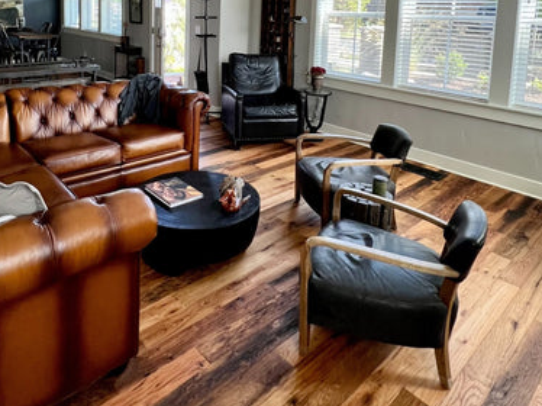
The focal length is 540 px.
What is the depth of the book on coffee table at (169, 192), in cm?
331.1
